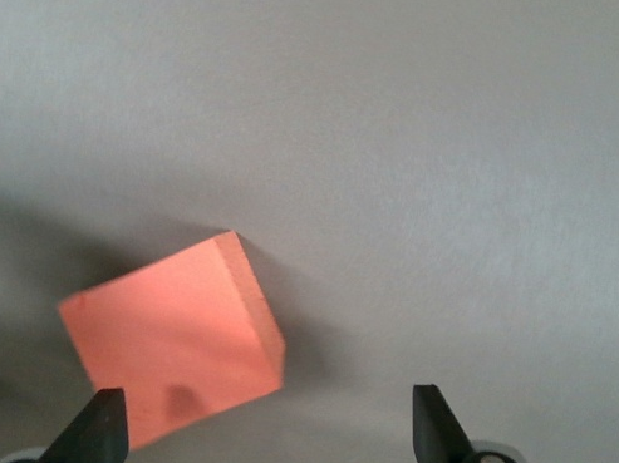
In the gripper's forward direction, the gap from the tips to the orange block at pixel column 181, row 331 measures 9 millimeters.
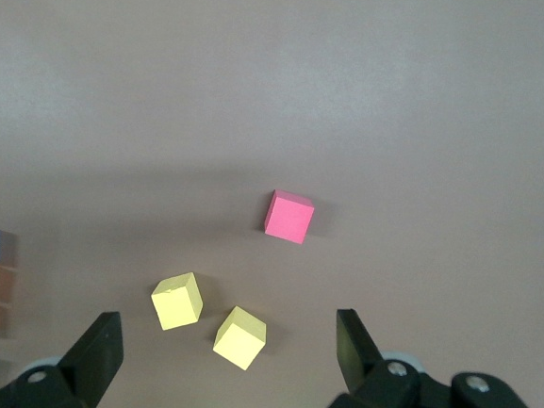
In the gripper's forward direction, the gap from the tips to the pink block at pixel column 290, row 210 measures 376 millimeters.
